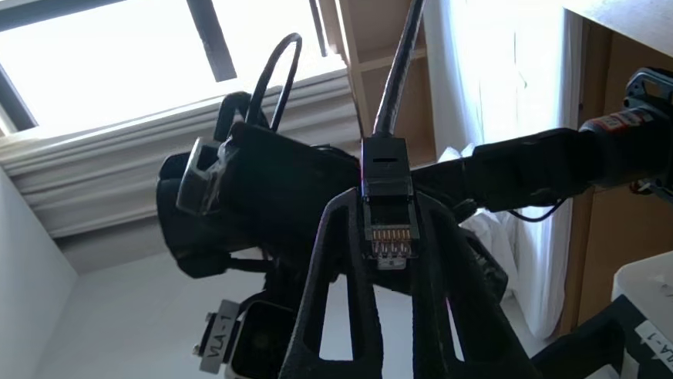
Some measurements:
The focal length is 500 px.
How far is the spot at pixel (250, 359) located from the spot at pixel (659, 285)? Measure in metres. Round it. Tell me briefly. I'd say 0.3 meters.
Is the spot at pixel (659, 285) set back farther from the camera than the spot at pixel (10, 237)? no
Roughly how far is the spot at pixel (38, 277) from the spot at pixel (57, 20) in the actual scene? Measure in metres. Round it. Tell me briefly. Around 1.3 meters, point to point.
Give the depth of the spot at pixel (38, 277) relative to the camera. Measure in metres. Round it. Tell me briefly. I'd estimate 2.5 meters.
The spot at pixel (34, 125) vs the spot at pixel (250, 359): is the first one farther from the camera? yes
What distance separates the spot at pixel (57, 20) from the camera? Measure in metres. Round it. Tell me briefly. Around 2.3 meters.
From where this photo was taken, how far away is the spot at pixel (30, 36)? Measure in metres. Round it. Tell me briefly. The camera is 2.4 meters from the spot at pixel (30, 36).
